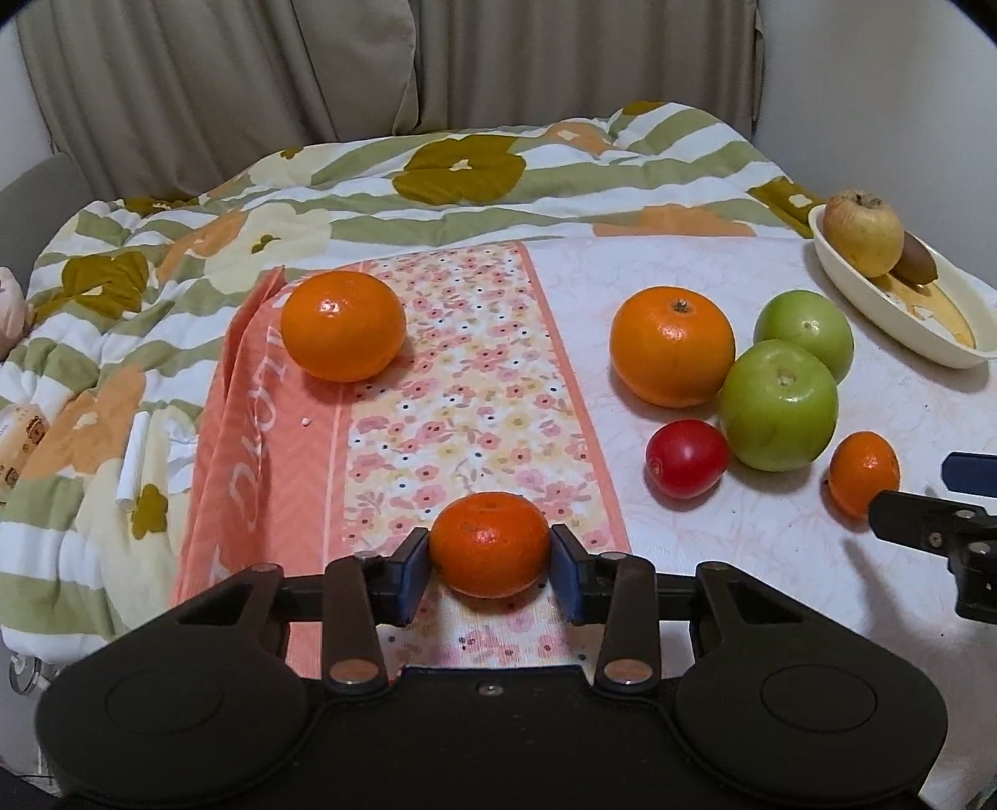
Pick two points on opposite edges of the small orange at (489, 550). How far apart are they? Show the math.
Actual size ≈ 3.5 cm
Endpoints: (489, 491), (489, 599)
Size in pixels = 599 - 491 = 108 px
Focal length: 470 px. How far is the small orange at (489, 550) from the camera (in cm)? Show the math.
Distance from the camera = focal length × actual size / size in pixels = 470 × 3.5 / 108 = 15.2 cm
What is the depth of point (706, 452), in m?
0.165
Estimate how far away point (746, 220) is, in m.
0.655
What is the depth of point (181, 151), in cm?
97.1
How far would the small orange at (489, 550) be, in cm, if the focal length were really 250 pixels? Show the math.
Distance from the camera = focal length × actual size / size in pixels = 250 × 3.5 / 108 = 8.1 cm
